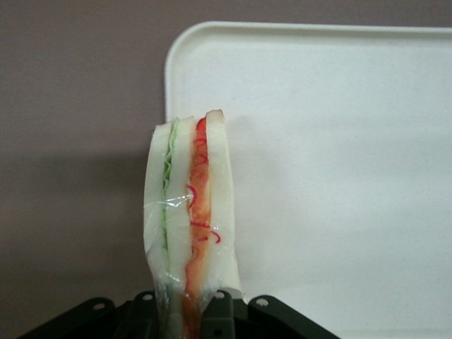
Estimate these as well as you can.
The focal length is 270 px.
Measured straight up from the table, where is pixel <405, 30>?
0.0 cm
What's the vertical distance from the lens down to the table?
21.5 cm
